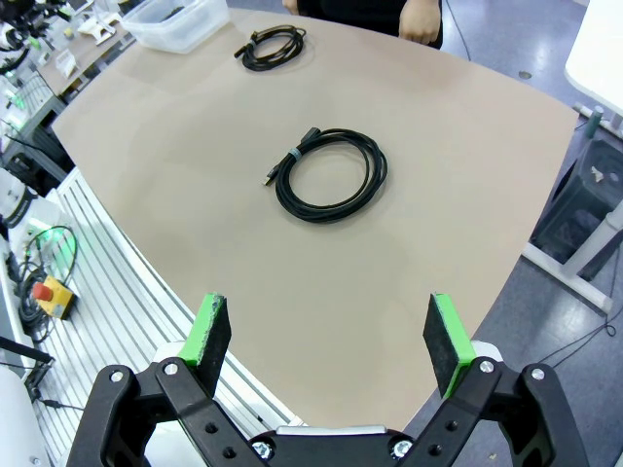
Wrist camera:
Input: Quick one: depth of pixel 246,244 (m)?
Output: 0.464 meters.
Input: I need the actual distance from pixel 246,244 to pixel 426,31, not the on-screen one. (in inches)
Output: 24.8 inches.
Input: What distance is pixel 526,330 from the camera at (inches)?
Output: 42.7 inches.
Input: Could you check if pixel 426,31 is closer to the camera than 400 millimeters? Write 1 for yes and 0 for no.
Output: 0
